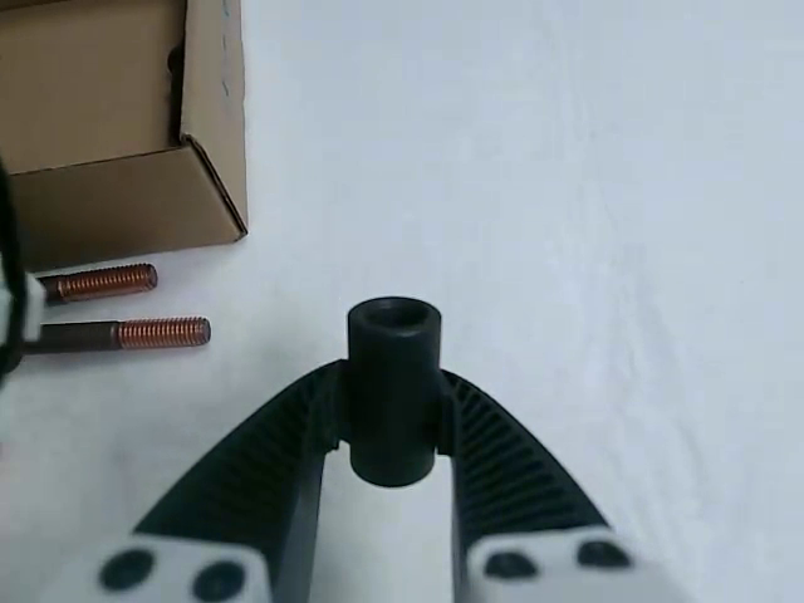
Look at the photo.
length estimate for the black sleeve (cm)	4.1
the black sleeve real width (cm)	2.4
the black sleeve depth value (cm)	11.1
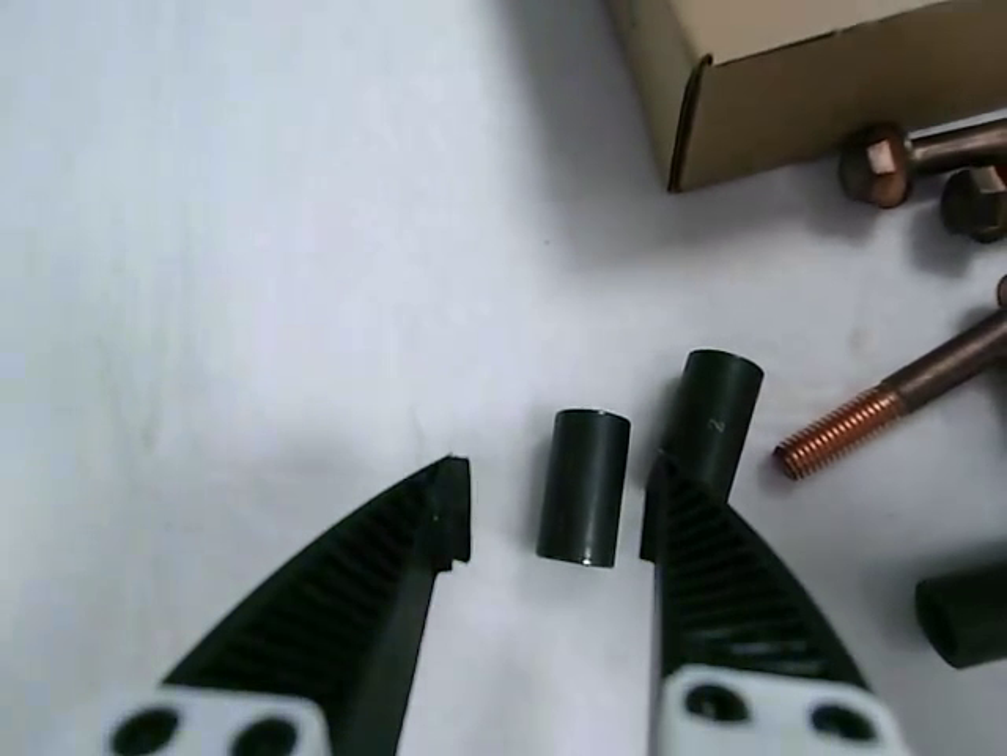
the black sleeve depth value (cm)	15.6
